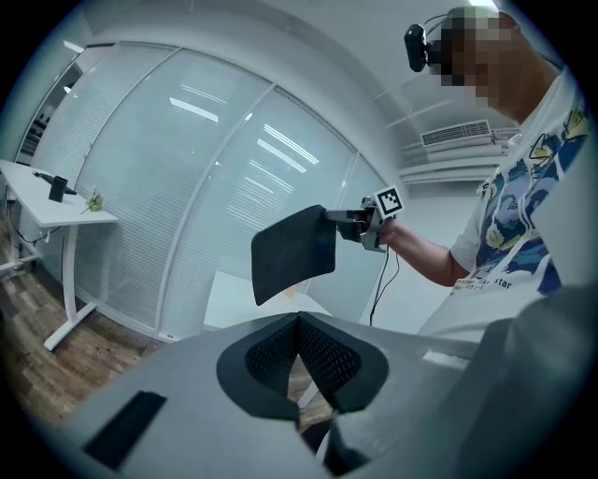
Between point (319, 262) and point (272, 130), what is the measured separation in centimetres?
123.6

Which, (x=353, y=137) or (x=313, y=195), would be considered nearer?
(x=313, y=195)

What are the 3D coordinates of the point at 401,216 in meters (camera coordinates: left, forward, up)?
(-1.708, 2.057, 0.373)

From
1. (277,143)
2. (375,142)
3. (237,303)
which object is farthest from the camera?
(375,142)

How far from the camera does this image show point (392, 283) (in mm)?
1836

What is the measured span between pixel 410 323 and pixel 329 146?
2416mm

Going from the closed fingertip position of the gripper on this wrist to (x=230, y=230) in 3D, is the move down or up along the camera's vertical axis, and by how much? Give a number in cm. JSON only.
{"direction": "up", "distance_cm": 11.4}

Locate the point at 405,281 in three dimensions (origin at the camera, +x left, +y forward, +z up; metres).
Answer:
(-1.534, 1.729, -0.617)

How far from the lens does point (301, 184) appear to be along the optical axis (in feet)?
3.970

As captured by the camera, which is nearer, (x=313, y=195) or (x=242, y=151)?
(x=242, y=151)

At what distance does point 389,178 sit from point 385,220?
2085 mm

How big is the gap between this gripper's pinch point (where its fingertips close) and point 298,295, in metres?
1.173

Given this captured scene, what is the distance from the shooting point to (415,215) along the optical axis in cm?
197.8

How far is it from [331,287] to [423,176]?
223.0cm

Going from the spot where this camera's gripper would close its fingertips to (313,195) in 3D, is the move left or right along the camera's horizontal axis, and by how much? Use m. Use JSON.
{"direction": "right", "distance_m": 0.121}

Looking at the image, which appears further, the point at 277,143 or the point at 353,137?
the point at 353,137

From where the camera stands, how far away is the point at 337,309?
1565mm

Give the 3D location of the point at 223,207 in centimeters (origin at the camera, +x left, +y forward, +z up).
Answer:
(55.4, 94.8, 23.1)

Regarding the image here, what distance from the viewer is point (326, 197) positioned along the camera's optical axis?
4.404 ft

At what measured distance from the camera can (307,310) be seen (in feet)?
3.032

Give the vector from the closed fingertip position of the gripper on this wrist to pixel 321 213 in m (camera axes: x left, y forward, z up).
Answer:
(-0.048, 0.239, 0.117)

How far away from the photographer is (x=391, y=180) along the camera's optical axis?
186.9 centimetres

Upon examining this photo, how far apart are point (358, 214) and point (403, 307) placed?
209.1 cm

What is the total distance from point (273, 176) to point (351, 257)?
47.37 inches

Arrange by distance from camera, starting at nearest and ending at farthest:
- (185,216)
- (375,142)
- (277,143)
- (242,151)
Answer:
1. (185,216)
2. (242,151)
3. (277,143)
4. (375,142)

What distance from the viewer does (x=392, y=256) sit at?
199.6 centimetres

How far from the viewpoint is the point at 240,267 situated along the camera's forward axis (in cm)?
104.0
